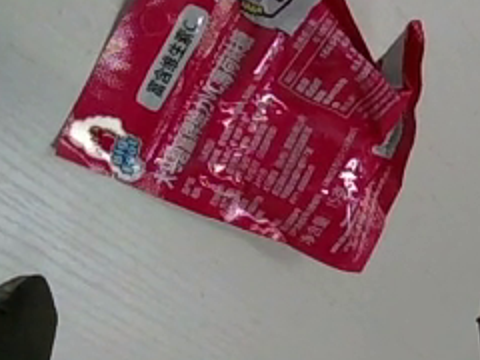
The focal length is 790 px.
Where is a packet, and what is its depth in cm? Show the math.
Position in the image: (237, 99)
Edges: (133, 5), (410, 144)
Span in the image = √((410 - 133)² + (144 - 5)²) = 310 px
Real span ≈ 9.0 cm
Distance = focal length · real span / span in the image = 790 · 9.0 / 310 = 22.9 cm
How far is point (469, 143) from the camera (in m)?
0.29
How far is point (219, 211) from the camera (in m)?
0.24
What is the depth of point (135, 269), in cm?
24.1
